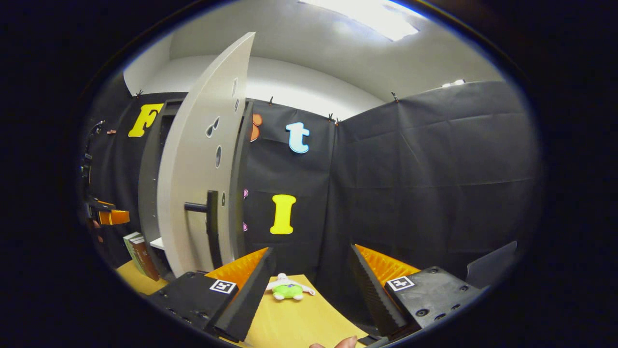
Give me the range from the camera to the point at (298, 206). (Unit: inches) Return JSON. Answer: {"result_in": 45.3}
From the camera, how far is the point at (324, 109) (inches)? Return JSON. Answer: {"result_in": 56.4}
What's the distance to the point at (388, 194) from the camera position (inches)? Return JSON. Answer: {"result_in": 31.6}
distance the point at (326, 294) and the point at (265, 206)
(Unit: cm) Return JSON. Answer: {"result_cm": 111.2}
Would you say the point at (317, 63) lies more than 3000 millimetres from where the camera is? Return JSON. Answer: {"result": false}
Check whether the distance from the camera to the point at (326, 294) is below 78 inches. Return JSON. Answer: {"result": true}
